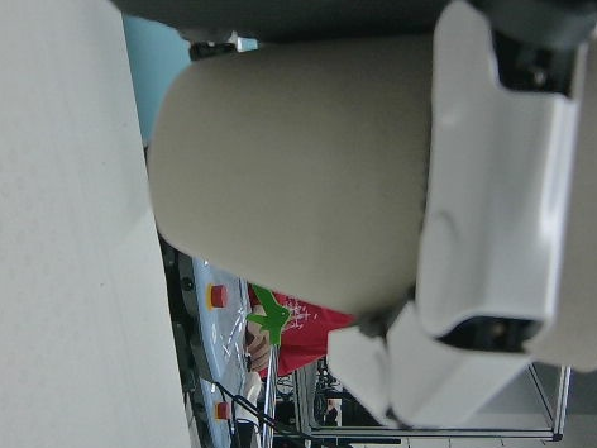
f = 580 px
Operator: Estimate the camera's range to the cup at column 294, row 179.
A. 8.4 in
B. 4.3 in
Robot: B
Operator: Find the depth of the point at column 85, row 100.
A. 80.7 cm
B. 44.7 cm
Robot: B
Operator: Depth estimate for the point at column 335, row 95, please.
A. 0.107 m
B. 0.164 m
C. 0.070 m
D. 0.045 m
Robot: A
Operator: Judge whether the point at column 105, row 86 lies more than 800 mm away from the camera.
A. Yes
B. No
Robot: B
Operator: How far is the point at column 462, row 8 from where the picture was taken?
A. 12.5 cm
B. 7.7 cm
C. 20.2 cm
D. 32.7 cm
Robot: B
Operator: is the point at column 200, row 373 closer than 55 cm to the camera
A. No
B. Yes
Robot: A
